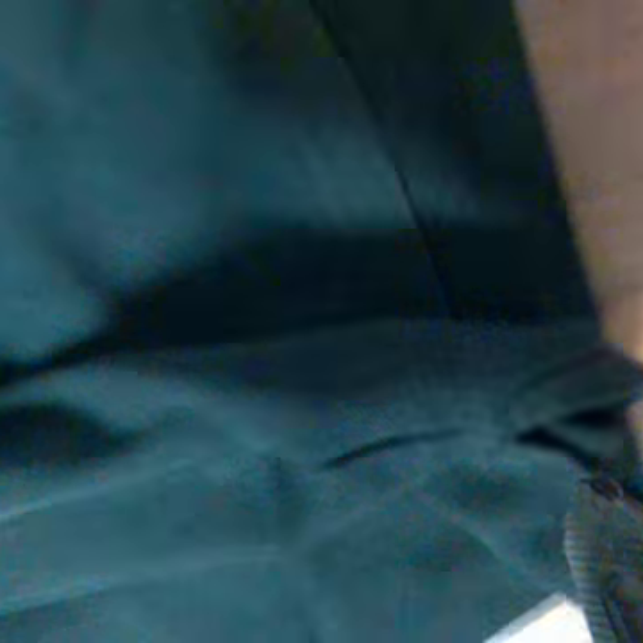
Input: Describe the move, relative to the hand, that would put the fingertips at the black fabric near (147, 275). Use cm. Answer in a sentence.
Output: It's 3.5 centimeters to the left, 1.6 centimeters up and 7.7 centimeters forward.
